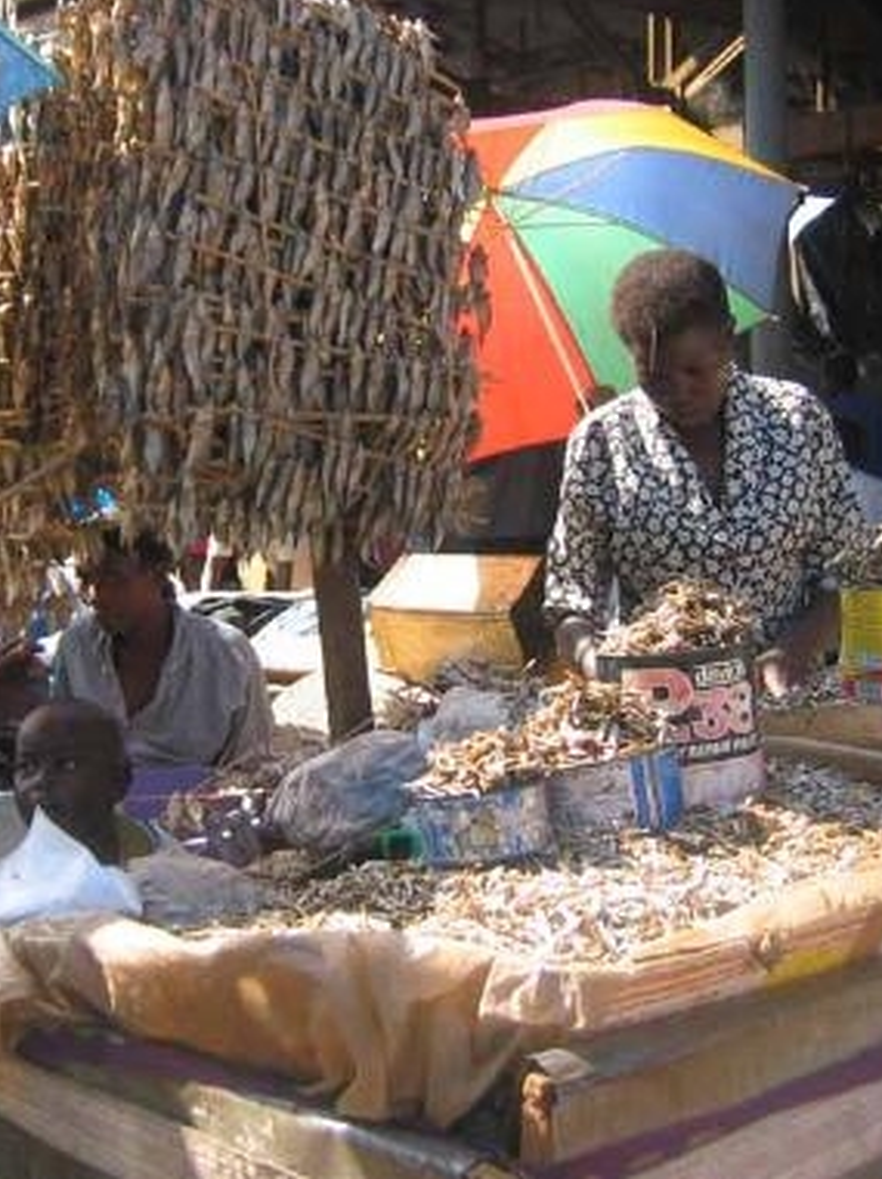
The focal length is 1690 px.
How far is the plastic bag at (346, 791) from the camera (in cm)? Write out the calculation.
Edges: (274, 832), (427, 750)
True span: about 21.6 cm
Apparent span = sqrt((427 - 274)^2 + (832 - 750)^2) = 174 px
Depth = focal length * true span / apparent span = 1690 * 21.6 / 174 = 209.8 cm
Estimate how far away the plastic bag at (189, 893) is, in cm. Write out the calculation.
Edges: (138, 899), (260, 881)
True span: about 13.5 cm
Apparent span = sqrt((260 - 138)^2 + (899 - 881)^2) = 123 px
Depth = focal length * true span / apparent span = 1690 * 13.5 / 123 = 185.5 cm
